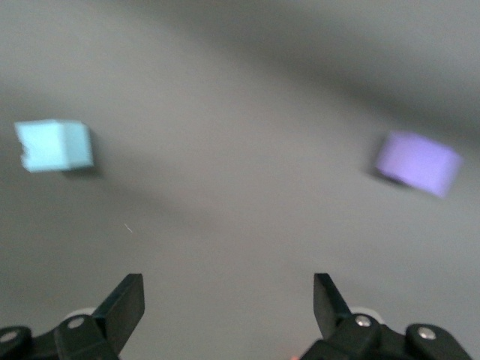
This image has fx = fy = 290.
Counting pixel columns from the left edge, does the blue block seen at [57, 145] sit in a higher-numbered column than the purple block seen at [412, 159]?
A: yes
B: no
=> B
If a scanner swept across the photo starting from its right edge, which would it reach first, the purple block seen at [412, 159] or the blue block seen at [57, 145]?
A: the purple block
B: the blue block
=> A
